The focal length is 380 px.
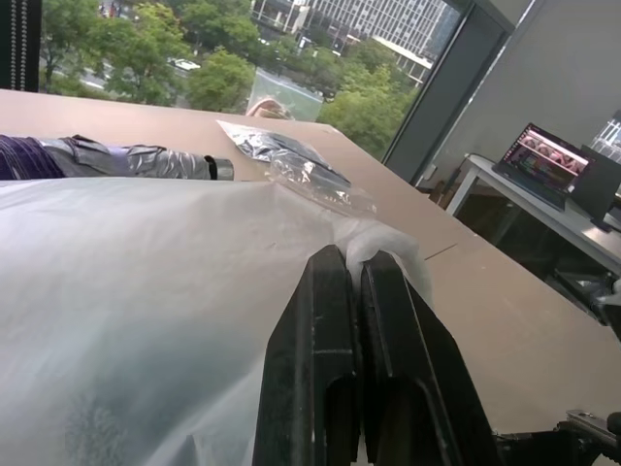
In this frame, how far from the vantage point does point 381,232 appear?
9.2 centimetres

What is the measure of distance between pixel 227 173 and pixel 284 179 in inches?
5.70

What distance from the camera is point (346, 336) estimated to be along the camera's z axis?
64mm

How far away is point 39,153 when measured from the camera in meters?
0.280

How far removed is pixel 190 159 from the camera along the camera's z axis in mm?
359

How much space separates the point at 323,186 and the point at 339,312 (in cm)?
47.8

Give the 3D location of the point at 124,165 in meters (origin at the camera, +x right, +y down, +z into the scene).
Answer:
(-0.150, -0.055, 0.308)

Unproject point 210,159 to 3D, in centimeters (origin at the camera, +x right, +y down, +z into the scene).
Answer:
(-9.9, -7.3, 37.6)

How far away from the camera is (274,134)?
62.9 centimetres

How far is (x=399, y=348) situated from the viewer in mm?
61

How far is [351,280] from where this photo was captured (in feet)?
0.265

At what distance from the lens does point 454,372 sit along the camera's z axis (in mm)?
60

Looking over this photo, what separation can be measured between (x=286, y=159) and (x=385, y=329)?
0.488 metres

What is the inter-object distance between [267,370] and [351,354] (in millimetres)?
14

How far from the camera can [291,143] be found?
636 millimetres

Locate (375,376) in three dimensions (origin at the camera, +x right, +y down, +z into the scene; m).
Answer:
(0.011, 0.023, 0.062)

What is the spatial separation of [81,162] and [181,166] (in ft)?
0.269
